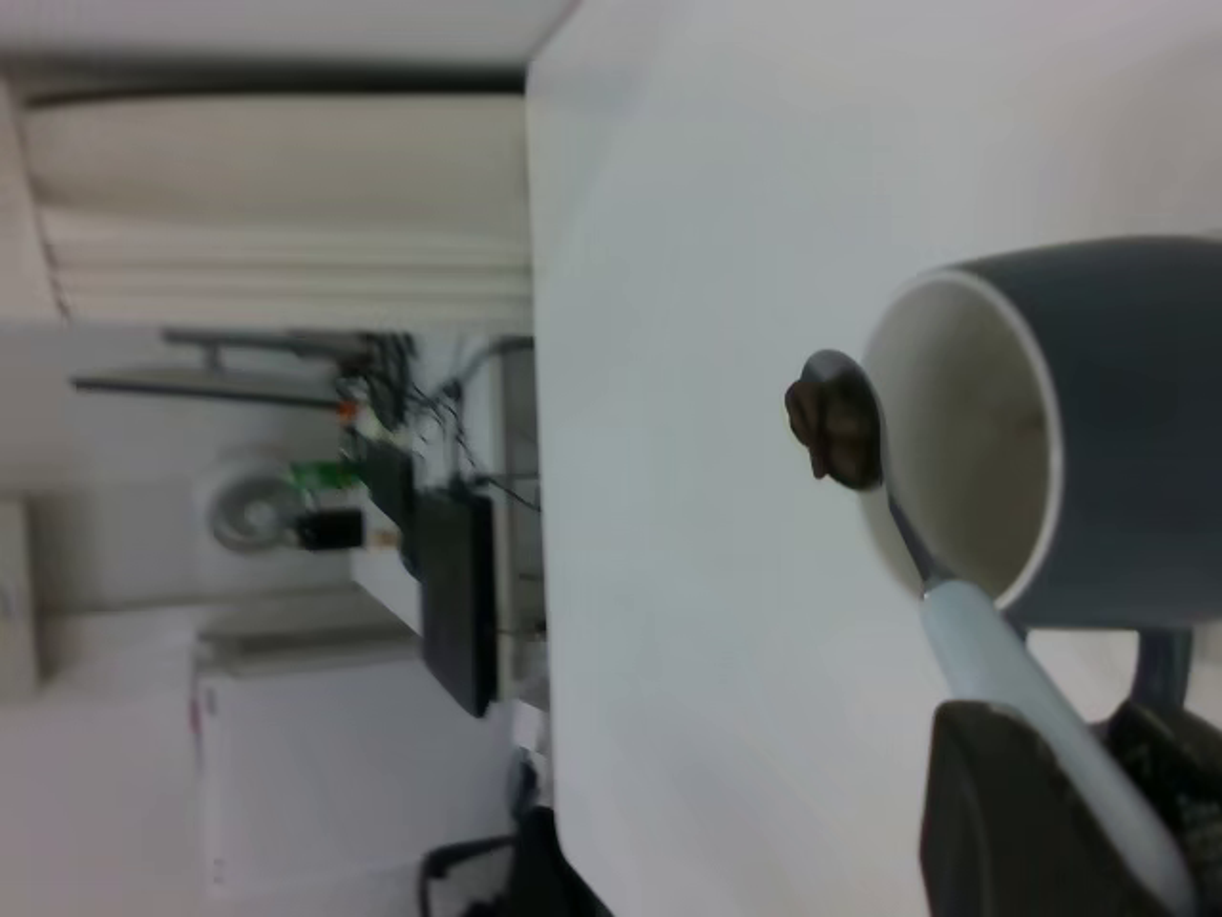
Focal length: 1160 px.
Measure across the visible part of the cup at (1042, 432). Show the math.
Actual size ≈ 7.9 cm
Edges: (1042, 249), (1042, 625)
Apparent size = 625 − 249 = 376 px
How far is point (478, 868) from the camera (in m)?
2.816
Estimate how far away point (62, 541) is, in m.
2.671
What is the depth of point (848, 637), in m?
0.460
